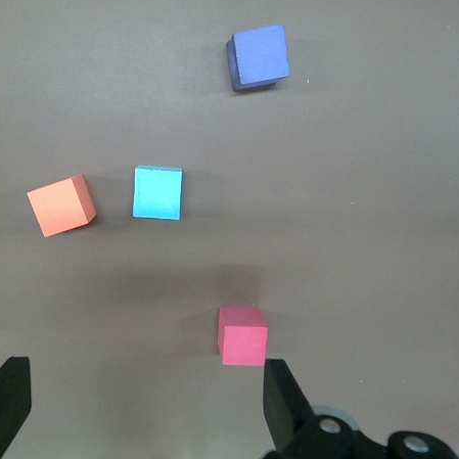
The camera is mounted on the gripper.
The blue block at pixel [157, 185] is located thirty-four centimetres from the end effector's fingertips.
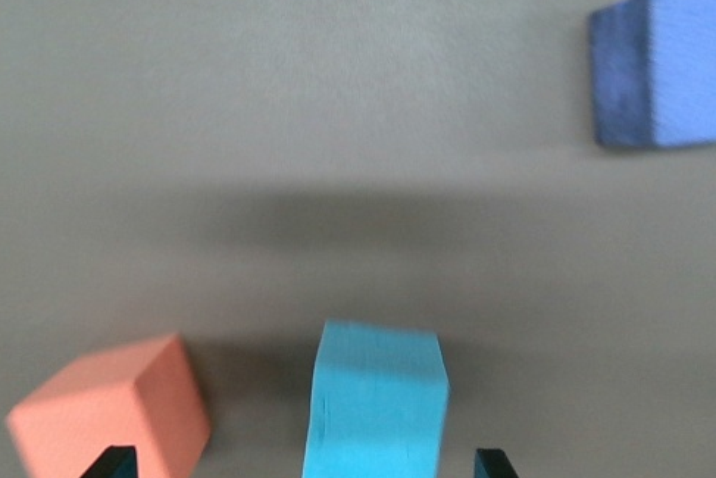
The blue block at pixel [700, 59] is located twenty centimetres from the end effector's fingertips.
